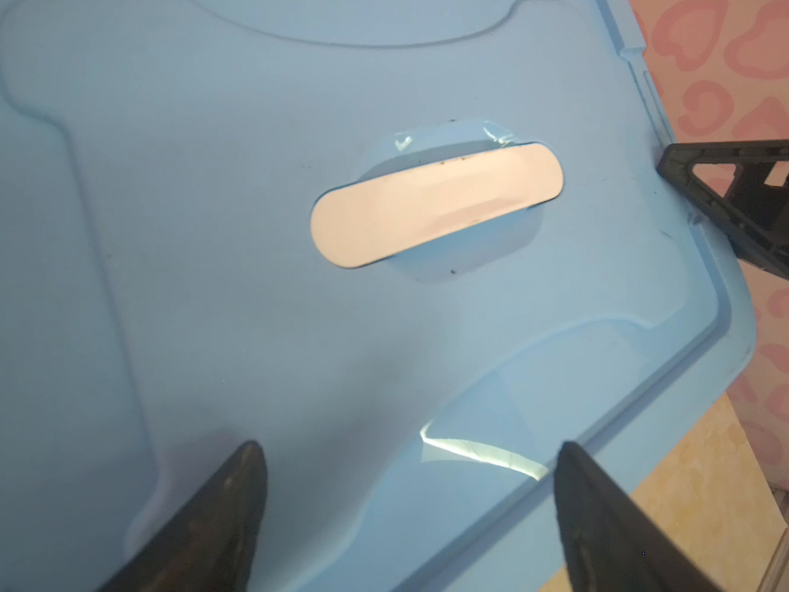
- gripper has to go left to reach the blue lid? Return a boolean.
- true
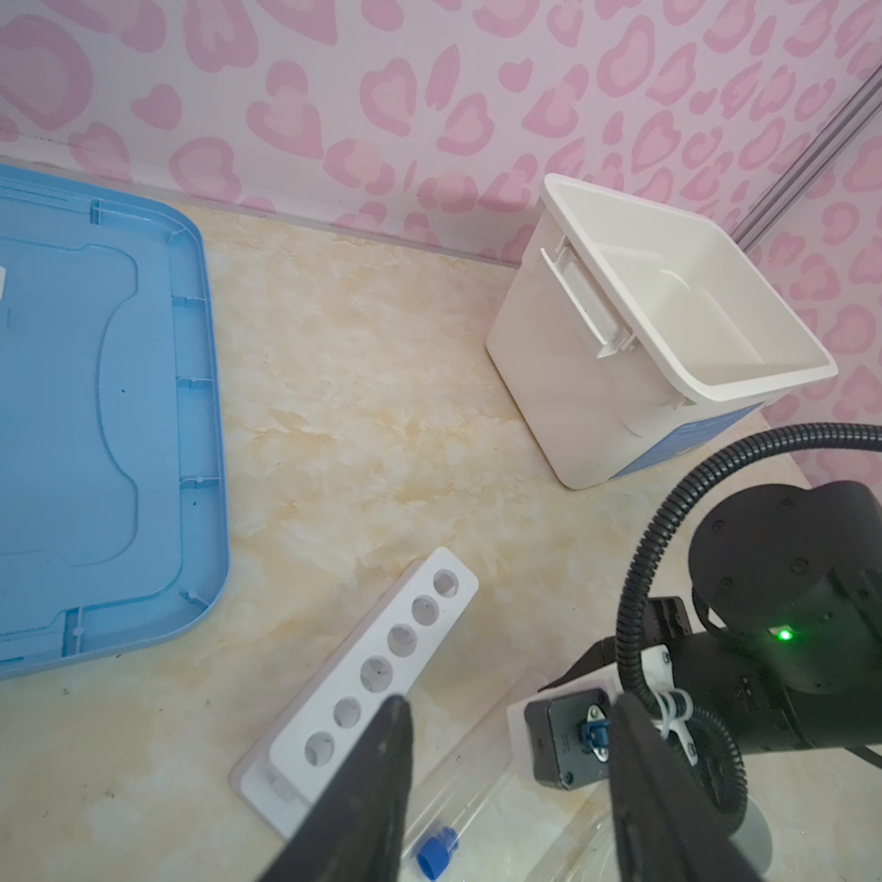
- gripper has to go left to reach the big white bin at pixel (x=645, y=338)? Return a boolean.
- false
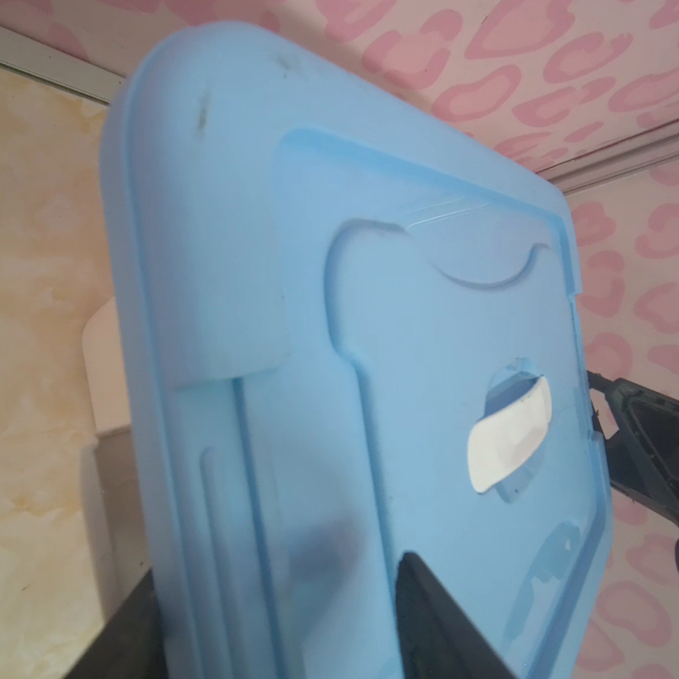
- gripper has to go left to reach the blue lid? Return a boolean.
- false
